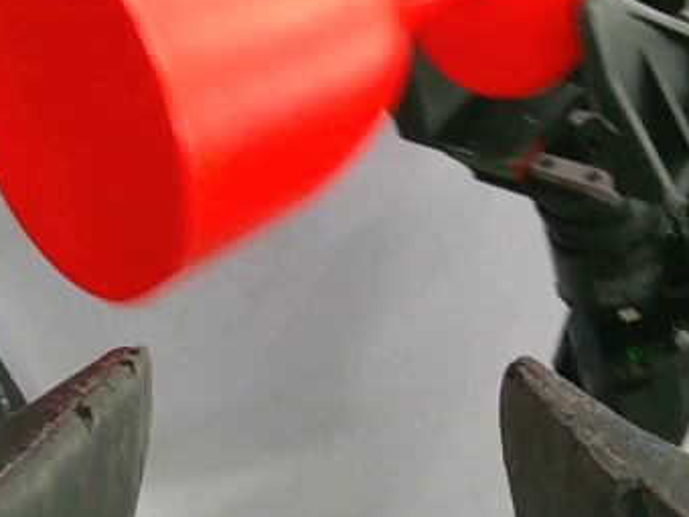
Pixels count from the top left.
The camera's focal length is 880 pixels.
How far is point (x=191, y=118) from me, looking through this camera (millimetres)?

154 millimetres

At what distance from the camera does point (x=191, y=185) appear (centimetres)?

15.7 centimetres

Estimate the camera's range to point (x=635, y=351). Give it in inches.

16.3 inches

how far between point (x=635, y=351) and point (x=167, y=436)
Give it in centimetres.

60.9 centimetres

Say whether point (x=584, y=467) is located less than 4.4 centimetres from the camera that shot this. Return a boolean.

False

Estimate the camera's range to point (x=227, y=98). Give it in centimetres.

16.2 centimetres

